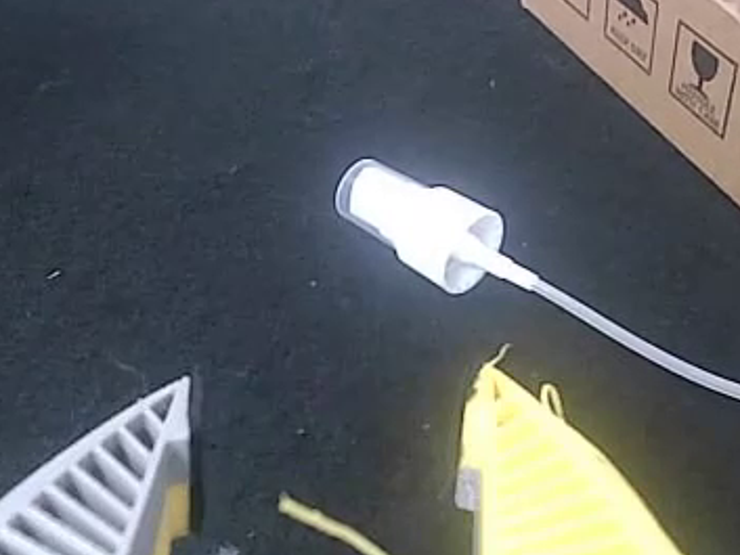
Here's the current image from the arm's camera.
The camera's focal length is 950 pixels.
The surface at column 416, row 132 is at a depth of 275 millimetres.
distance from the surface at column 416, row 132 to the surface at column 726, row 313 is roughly 98 millimetres
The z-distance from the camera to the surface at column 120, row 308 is 240 millimetres.
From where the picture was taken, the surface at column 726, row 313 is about 224 millimetres away.
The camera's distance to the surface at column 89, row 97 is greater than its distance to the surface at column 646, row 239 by 66 millimetres.
